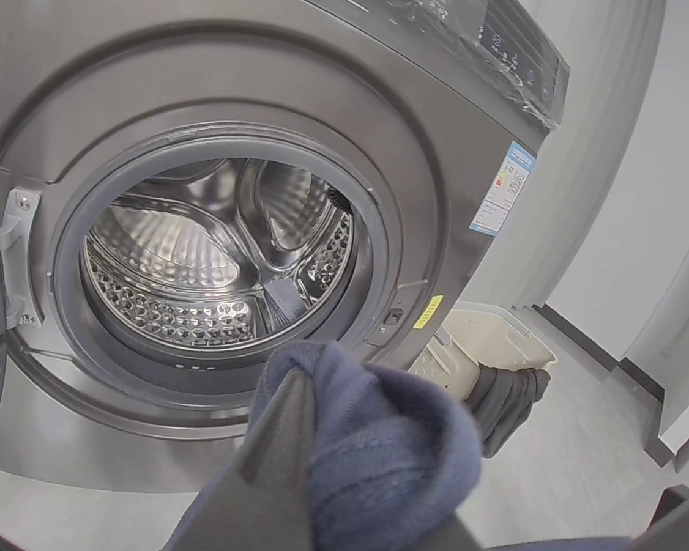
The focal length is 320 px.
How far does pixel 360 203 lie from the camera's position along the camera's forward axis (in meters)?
0.271

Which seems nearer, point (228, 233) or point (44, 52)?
point (44, 52)

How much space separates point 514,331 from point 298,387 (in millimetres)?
996

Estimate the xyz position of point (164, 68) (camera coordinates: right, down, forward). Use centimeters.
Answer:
(-11.4, -12.5, 15.2)

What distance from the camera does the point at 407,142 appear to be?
25.8cm

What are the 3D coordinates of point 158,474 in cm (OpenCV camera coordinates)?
(-26.6, 31.6, 41.0)

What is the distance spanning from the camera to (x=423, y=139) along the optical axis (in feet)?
0.852

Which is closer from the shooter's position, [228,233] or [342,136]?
[342,136]

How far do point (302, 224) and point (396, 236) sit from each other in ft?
1.038

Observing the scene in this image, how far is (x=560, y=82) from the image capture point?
0.955 feet

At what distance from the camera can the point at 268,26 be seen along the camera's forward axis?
0.155m

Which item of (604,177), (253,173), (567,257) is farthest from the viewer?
(567,257)

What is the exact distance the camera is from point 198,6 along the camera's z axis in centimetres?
13.1

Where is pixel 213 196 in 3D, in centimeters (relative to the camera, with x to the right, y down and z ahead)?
(-22.0, -12.7, 49.5)

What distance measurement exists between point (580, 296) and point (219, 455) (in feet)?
7.921

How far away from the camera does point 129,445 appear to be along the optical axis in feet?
1.124

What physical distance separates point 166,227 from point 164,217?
19 millimetres

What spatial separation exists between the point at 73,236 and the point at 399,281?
31.9 centimetres

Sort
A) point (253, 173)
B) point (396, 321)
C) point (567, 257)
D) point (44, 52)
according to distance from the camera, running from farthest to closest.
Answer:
point (567, 257) → point (253, 173) → point (396, 321) → point (44, 52)

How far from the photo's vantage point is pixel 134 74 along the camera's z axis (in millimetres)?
146

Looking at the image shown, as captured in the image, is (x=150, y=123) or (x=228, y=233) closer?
(x=150, y=123)

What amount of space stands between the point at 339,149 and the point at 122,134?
16.3cm

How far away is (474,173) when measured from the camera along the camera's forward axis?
309 millimetres
